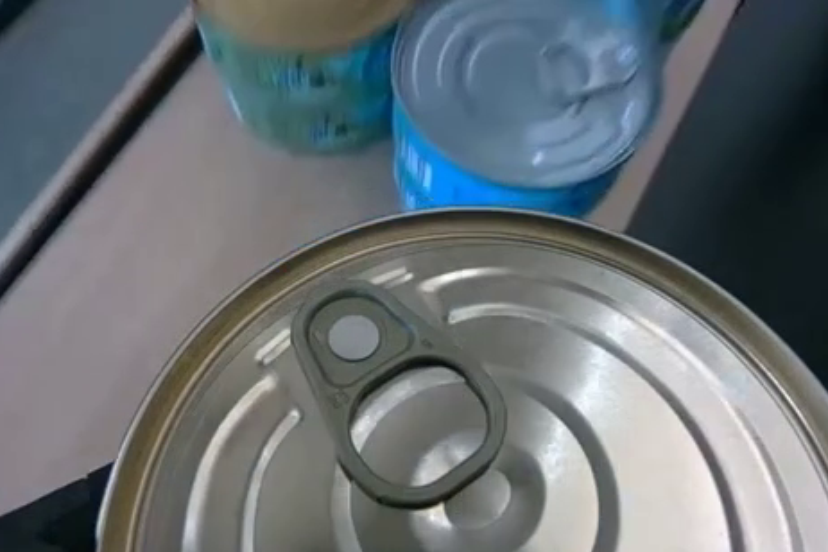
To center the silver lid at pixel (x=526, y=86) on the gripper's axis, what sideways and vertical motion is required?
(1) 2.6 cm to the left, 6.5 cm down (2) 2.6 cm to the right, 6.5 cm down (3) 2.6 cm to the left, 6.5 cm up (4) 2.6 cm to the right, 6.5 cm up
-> 4
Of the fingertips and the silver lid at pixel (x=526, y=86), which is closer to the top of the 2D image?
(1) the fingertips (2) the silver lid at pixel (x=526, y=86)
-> 2
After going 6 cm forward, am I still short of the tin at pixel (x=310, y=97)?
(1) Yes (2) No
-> 1
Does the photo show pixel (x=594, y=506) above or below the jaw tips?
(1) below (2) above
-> 1
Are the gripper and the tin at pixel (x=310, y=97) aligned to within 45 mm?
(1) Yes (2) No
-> 2
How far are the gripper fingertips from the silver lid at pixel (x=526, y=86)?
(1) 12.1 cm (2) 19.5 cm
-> 1
